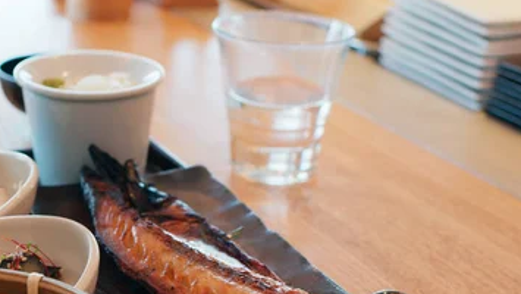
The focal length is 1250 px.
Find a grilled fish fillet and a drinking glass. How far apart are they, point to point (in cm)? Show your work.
Grilled fish fillet: pixel (215, 271), depth: about 62.7 cm
Drinking glass: pixel (279, 88), depth: about 81.3 cm
Gap in the image plane: about 12.5 cm
Depth gap = 81.3 - 62.7 = 18.6 cm
Straight-line distance = sqrt(gap in the image plane^2 + depth gap^2) = sqrt(12.5^2 + 18.6^2) = 22.4 cm
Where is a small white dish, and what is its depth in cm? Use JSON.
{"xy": [22, 231], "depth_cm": 66.4}
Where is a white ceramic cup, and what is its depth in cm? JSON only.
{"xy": [87, 110], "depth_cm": 74.9}
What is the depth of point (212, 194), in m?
0.752
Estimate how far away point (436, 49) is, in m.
1.005
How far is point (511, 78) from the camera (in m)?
0.926
